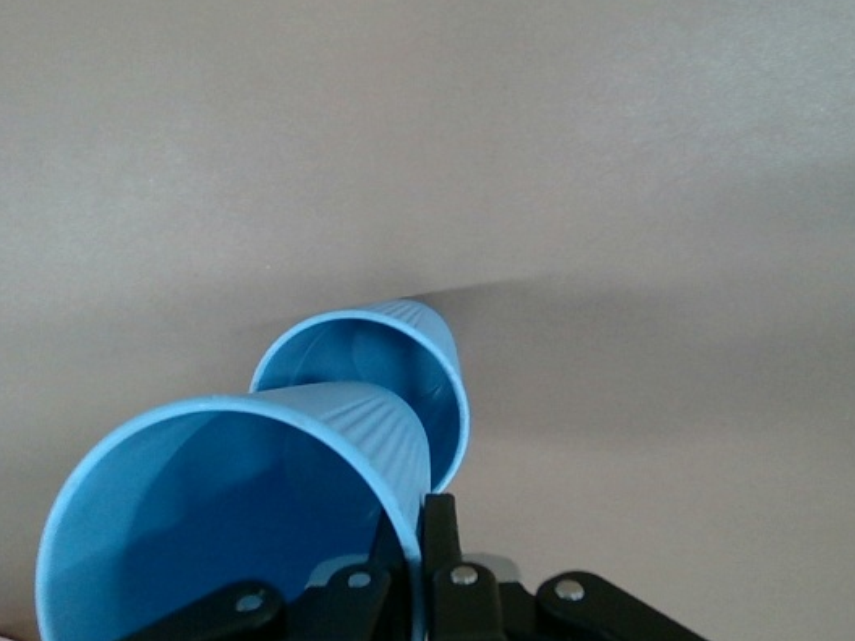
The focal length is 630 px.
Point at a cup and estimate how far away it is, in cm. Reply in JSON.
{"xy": [212, 491], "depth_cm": 18.5}
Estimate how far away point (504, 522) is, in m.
0.351
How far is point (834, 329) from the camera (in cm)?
31.8
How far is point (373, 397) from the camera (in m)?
0.231
